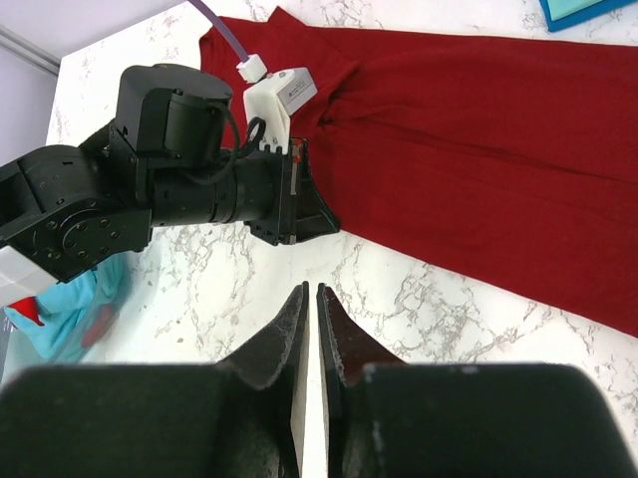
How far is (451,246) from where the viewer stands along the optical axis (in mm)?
382

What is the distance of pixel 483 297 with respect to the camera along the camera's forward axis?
36.4cm

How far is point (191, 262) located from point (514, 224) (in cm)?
40.1

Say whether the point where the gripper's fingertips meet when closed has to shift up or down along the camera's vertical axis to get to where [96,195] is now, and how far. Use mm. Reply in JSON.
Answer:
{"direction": "up", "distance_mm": 49}

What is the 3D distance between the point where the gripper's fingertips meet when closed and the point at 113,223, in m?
0.171

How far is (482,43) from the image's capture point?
15.99 inches

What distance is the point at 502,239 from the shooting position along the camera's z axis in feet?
1.188

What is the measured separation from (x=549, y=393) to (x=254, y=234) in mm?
369

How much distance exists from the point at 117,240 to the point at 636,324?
0.396 metres

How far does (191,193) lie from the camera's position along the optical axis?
0.299 meters

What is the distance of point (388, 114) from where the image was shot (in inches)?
17.10

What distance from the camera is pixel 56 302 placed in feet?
1.764

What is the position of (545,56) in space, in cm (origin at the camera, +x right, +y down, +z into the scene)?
(22.2, -17.8, 37.4)

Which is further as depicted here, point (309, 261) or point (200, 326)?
point (200, 326)

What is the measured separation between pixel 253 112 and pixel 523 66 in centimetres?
26.9

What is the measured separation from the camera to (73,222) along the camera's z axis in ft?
0.777

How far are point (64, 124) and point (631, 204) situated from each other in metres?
0.902

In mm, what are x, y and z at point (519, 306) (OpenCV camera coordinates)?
(183, 60, 349)

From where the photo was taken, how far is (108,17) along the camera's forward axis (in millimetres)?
716

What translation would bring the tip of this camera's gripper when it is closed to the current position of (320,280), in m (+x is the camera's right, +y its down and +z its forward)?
(0.006, 0.025, 0.295)

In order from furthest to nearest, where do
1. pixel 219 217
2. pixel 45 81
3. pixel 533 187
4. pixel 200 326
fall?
1. pixel 45 81
2. pixel 200 326
3. pixel 533 187
4. pixel 219 217

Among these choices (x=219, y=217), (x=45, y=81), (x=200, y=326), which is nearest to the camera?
(x=219, y=217)

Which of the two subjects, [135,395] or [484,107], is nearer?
[135,395]

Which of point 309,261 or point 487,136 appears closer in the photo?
point 487,136

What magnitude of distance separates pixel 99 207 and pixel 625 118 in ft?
1.389

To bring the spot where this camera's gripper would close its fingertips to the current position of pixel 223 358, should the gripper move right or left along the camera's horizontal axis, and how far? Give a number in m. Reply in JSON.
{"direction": "left", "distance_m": 0.017}

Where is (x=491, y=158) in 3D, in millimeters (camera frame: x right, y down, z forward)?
(171, -80, 380)
